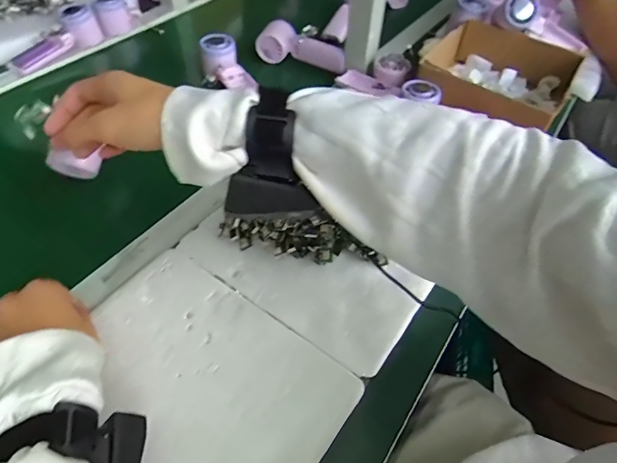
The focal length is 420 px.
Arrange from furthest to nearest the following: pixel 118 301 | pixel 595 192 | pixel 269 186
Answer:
pixel 118 301 → pixel 269 186 → pixel 595 192

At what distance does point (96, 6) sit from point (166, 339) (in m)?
0.64

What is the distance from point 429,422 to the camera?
500 millimetres

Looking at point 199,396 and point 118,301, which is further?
point 118,301

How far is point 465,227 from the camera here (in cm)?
29.3

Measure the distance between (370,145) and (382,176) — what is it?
2.3cm

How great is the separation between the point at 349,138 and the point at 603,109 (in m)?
0.84

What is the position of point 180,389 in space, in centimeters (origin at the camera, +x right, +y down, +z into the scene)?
(-11.0, 13.5, 36.5)

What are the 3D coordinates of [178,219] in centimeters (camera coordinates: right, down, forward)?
(-14.8, -1.3, 48.4)

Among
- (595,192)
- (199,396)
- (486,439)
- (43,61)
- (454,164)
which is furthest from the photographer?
(43,61)

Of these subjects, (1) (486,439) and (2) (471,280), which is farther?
(1) (486,439)

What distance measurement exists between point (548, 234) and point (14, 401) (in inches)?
13.41

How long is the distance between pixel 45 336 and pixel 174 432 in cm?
12.7

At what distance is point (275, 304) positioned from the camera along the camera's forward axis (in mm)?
425

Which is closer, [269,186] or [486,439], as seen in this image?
[269,186]

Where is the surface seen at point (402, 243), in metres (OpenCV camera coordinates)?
(0.070, 0.009, 0.316)

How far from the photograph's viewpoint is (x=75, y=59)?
2.461ft

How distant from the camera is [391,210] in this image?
30.4 cm

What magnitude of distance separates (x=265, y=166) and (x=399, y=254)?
0.12 metres

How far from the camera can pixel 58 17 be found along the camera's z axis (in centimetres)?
70.3

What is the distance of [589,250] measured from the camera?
9.65 inches

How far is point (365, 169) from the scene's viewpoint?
0.30 metres

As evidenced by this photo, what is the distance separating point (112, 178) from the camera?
1.854 ft
